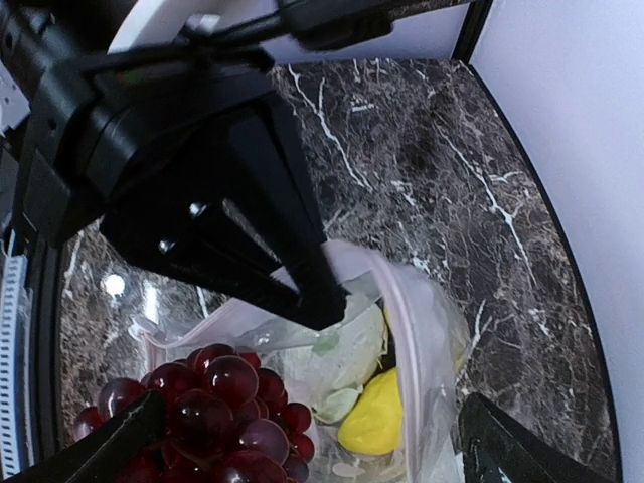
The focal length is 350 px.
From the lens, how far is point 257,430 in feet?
0.325

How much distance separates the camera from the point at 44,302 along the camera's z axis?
0.361 meters

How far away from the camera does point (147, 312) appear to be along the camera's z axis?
0.367 meters

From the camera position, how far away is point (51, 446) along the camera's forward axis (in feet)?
0.934

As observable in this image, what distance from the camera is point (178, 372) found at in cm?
11.2

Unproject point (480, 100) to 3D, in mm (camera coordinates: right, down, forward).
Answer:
(301, -255, 533)

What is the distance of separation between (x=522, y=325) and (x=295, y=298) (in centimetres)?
37.6

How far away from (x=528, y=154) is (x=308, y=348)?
0.500 m

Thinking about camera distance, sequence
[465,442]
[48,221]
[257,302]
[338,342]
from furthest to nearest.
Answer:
[338,342] > [257,302] > [465,442] > [48,221]

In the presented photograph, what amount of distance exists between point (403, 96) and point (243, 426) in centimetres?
54.7

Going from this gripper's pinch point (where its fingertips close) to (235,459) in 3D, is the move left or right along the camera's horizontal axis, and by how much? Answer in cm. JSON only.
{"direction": "left", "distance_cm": 2.3}

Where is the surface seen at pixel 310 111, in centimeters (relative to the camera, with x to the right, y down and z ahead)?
(-0.4, -19.9, 50.0)

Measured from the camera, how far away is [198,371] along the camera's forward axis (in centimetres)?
11.5

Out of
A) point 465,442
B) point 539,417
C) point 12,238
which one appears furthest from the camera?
point 12,238

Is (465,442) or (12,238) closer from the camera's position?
(465,442)

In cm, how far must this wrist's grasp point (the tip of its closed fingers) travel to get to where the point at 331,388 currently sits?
19.3

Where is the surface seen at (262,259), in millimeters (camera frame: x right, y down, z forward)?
(-19, 6, 127)

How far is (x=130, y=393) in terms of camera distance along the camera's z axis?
3.69 inches

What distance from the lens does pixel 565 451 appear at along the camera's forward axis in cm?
29.8

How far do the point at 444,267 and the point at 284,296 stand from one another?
0.329 m

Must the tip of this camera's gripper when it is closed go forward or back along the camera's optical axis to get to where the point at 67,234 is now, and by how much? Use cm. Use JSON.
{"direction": "back", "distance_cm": 2.0}

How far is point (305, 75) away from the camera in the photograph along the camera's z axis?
0.537m

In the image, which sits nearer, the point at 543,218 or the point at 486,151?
the point at 543,218

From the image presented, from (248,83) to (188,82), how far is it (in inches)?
0.96

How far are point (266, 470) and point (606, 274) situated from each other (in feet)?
1.677

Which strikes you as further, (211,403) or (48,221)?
(211,403)

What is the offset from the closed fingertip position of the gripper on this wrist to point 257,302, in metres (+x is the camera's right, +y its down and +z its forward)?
(-0.020, -0.031, 0.025)
